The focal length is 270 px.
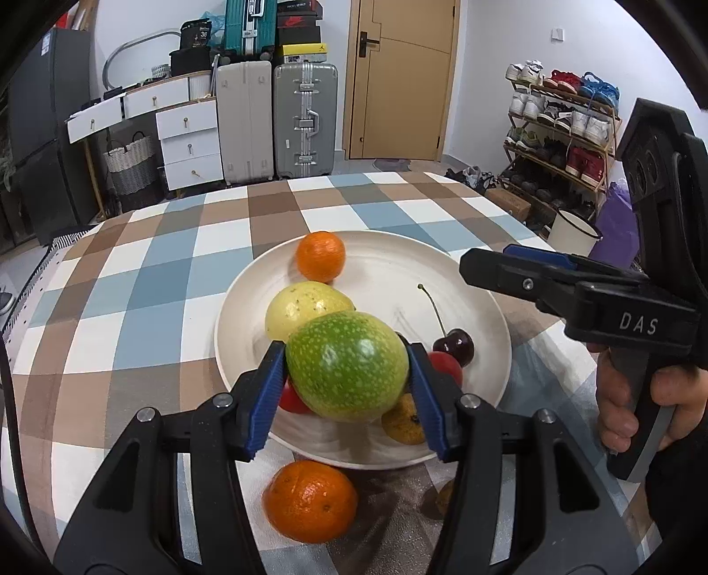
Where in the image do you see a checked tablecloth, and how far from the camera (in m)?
[176, 265], 0.239 m

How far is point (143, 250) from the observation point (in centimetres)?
25.7

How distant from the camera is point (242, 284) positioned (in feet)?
0.622

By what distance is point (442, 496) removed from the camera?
0.093m

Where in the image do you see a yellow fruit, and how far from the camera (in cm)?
[305,308], 14.1 cm

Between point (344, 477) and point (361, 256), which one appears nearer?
point (344, 477)

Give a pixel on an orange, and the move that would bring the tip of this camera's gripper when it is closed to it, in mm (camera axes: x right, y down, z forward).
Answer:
(321, 256), offset (-19, -50, 72)

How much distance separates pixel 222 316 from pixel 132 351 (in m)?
0.094

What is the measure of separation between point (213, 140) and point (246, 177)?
299mm

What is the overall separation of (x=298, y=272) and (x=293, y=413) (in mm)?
120

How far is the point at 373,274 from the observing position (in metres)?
0.234

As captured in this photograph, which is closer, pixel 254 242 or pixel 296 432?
pixel 296 432

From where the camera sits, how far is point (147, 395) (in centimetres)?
13.4

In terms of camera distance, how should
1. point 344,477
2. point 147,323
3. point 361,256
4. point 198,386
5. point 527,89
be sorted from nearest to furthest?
point 344,477
point 198,386
point 147,323
point 361,256
point 527,89

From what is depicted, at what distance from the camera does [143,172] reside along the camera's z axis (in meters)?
1.164

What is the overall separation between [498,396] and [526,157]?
1.605m

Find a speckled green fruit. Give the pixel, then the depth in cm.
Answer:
(346,364), 9.6 cm

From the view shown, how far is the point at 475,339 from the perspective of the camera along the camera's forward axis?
0.599 feet

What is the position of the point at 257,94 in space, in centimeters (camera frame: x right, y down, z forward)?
(-46.1, -94.6, 112.6)

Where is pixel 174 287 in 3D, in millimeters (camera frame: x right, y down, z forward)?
(-159, 10, 215)

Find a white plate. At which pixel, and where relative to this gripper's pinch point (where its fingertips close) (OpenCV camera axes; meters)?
(398, 265), offset (0.047, -0.045, 0.114)

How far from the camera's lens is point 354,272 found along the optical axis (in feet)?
0.769
